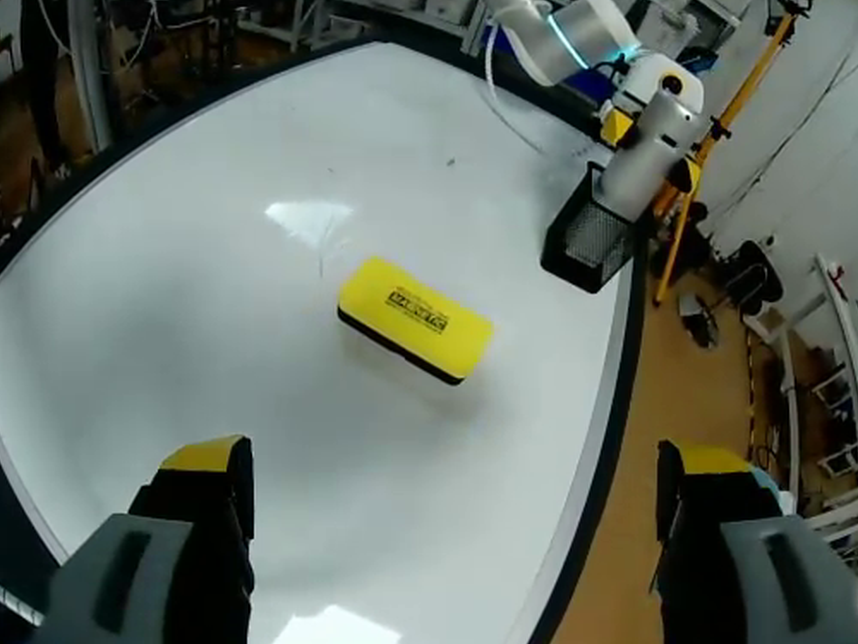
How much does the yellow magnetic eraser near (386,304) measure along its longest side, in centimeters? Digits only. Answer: 11.0
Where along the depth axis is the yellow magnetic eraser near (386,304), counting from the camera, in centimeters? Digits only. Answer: 25.3
